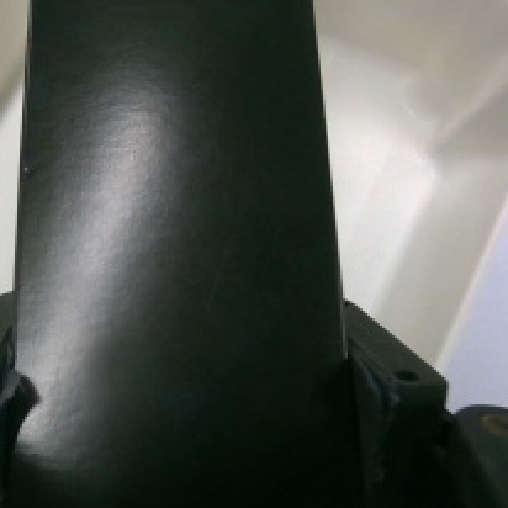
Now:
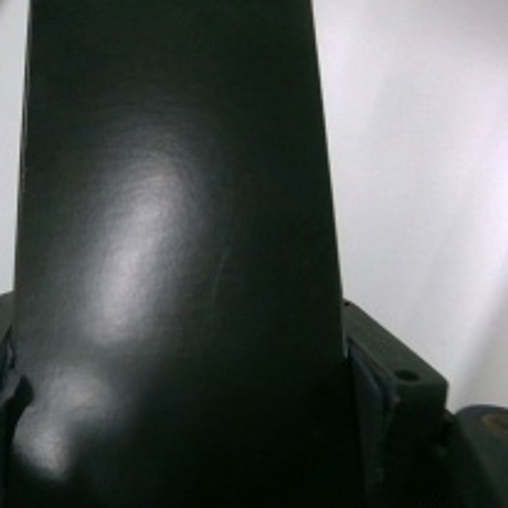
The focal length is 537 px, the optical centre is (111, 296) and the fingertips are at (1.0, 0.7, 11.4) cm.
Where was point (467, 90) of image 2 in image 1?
[357, 152]
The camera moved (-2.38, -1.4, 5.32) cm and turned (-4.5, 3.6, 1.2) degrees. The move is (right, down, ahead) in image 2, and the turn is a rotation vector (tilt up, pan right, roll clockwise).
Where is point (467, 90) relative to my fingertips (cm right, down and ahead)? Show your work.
Same point in image 1: (357, 152)
Lens distortion: small
Without the rotation = (357, 152) rotated by (4.5, -3.6, -1.2) degrees = (319, 105)
Shift in x = 319 − 467 = -148 px
Pixels from centre = 319 − 111 = 208 px
Depth = (focal length × move right − pixels from centre × move ahead) ÷ shift = (537 × (-2.38) − 208 × 5.32) ÷ (-148) = (-1278.06 − 1106.56) ÷ (-148) = -2384.62 ÷ (-148) = 16.1 cm
Right of the camera ≈ 10.8 cm
Down from the camera ≈ -6.3 cm
From the fingertips = (right, down, depth) − fingertips = (10.8, -6.3, 16.1) − (1.0, 0.7, 11.4) = (9.8, -7.0, 4.7) cm
Would the fingertips close on that exact spot? no
